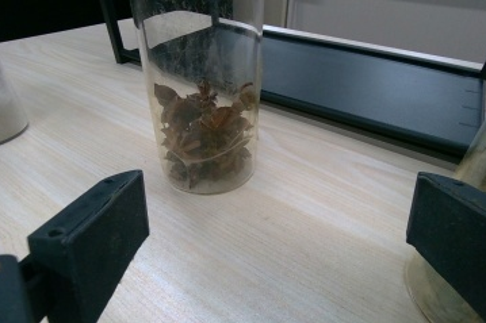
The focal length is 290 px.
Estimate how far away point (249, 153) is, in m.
0.19
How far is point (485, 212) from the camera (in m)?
0.06
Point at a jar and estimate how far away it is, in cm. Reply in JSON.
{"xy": [199, 35], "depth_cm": 13.4}
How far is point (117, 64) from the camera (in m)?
0.37
